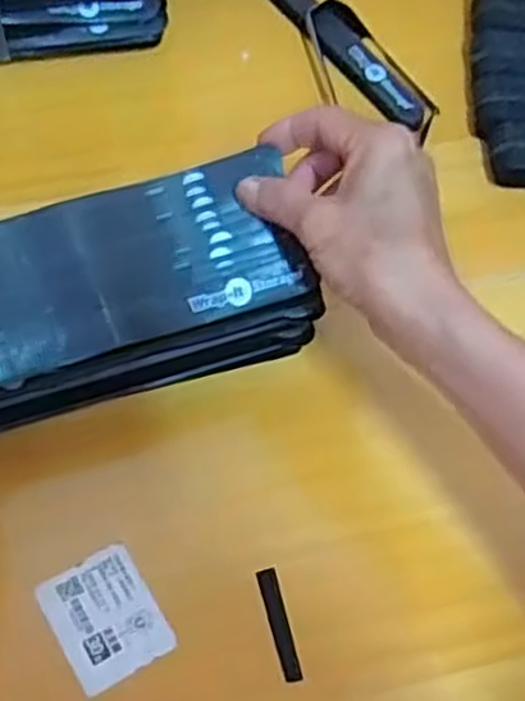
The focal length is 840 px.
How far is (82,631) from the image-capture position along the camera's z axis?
0.392 m

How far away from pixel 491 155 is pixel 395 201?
0.682 feet

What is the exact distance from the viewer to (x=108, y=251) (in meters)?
0.407

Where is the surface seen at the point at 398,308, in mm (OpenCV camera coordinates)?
(55, -17, 347)

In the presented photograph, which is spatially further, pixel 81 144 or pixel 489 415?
pixel 81 144

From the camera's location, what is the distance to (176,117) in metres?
0.566

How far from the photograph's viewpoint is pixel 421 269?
350mm

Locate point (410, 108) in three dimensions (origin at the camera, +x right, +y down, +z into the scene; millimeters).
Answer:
(91, -149, 545)

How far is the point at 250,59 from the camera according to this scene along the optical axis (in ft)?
1.858

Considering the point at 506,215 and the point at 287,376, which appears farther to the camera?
the point at 506,215

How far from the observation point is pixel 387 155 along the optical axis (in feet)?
1.215

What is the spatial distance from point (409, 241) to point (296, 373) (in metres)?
0.146

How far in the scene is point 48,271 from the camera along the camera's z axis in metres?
0.399

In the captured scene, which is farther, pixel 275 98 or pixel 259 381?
pixel 275 98

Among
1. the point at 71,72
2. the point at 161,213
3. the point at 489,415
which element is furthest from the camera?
the point at 71,72

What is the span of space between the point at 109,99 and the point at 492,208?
264 millimetres

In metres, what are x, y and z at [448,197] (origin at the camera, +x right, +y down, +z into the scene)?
(0.126, -0.103, 0.597)

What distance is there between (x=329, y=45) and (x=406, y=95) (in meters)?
0.060

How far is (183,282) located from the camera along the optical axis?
0.400 metres

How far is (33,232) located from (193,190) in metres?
0.081

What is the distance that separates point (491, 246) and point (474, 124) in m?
0.081

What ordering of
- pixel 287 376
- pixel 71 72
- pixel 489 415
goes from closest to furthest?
pixel 489 415 < pixel 287 376 < pixel 71 72

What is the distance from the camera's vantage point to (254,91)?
0.564m
